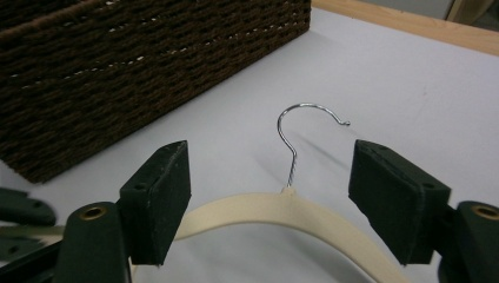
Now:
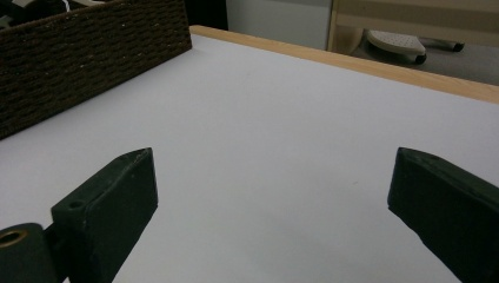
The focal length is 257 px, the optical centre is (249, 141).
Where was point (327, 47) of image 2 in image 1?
[448, 15]
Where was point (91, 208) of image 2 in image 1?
on the gripper
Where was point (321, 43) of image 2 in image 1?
[441, 8]
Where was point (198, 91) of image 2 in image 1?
[338, 121]
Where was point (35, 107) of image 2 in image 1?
[96, 134]
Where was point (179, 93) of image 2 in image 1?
[306, 122]
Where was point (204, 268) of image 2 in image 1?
out of view
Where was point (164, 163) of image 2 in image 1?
out of view
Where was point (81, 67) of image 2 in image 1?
[159, 71]
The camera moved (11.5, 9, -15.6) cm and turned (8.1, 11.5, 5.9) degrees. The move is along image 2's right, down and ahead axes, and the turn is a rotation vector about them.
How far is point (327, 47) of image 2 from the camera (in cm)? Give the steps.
Match in image 1: (448, 15)
Lens distortion: small
With the camera's turn undone = (448, 15) rotated by (-8.1, -11.5, -5.9) degrees = (358, 55)
Disparity in x = 358 − 327 = 31 px
Pixels from centre = 358 − 249 = 109 px
Depth = (focal length × move right − pixels from centre × move ahead) / disparity = (257 × 11.5 − 109 × (-15.6)) / 31 = (2955.5 − (-1700.4)) / 31 = 4655.9 / 31 = 150.2 cm
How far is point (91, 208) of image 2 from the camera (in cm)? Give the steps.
Match in image 1: it moves with the camera, so can't triangulate
Depth by eye ≈ 6.1 cm
